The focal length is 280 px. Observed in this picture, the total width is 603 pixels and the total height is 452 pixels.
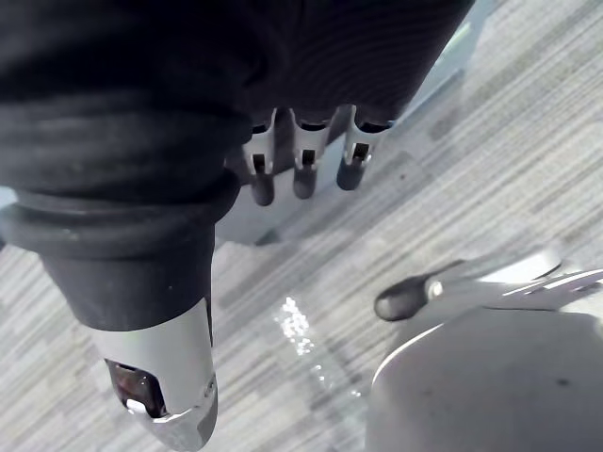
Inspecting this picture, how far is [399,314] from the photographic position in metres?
0.57

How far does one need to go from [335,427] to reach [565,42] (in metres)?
0.89

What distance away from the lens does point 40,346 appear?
0.84 metres

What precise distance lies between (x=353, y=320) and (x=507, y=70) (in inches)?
23.27

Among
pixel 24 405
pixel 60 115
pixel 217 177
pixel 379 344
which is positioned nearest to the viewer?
pixel 60 115

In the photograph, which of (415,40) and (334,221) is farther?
(334,221)

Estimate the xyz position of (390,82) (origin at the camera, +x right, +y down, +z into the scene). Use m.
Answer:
(0.027, -0.043, 0.079)

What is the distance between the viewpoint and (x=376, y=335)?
0.58 metres

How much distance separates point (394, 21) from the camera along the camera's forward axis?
61 millimetres

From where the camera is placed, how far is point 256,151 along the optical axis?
0.508ft

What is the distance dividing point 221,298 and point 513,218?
0.64m

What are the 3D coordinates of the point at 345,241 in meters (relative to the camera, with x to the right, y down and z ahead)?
(0.111, 0.011, 0.621)

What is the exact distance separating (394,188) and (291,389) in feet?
1.60

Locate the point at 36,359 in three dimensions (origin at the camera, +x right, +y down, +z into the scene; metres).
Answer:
(-0.773, 0.367, 0.836)

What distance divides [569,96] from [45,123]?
2.571ft

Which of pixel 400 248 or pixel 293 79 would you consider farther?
pixel 400 248

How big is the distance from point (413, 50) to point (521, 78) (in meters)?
0.69

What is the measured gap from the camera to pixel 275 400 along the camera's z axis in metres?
0.62

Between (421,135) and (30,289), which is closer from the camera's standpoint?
(421,135)

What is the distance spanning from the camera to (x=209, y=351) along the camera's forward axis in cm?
9.7

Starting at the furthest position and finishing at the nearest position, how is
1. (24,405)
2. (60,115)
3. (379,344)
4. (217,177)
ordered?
(24,405)
(379,344)
(217,177)
(60,115)

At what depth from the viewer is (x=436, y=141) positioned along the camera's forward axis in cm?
58.7

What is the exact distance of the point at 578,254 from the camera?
50.7 cm
